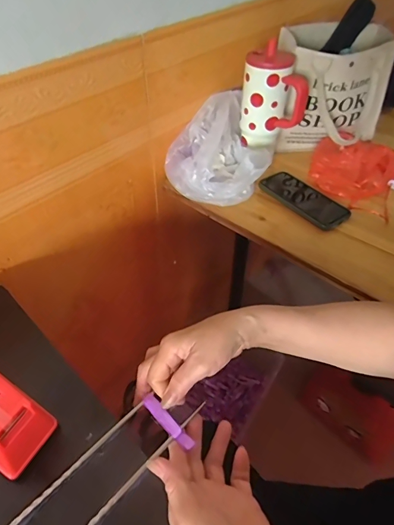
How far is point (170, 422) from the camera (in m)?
0.376
